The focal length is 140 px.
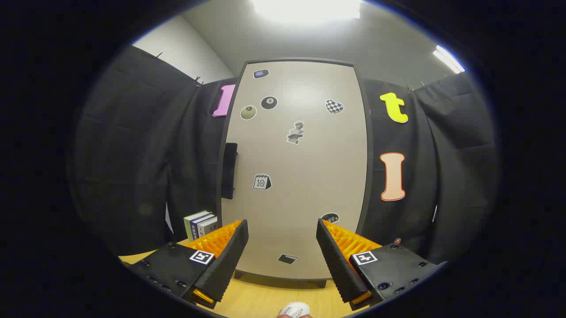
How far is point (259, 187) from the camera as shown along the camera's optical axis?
33.4cm

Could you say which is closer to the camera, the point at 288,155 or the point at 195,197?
the point at 288,155

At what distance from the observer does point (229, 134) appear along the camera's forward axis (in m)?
0.348

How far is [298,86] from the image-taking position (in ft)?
1.106

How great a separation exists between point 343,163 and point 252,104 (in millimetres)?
285

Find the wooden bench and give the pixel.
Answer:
[265,298]

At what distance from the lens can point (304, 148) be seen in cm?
32.7

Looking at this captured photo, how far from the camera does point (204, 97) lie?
923mm

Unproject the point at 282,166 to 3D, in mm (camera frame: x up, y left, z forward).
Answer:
(-5, 9, 331)

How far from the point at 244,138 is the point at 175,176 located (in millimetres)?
864

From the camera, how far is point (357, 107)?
1.039 ft

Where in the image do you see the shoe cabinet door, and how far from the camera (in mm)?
[294, 169], 328 mm

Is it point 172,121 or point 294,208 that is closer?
point 294,208

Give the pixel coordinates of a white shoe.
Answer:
(295, 310)

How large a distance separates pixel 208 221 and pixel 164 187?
570 mm

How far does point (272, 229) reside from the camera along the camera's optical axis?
1.079ft

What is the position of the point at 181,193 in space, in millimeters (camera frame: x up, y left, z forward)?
(-229, 724, 797)

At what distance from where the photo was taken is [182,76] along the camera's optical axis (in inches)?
31.96

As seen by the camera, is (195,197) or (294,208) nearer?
(294,208)

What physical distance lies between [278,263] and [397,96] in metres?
1.184
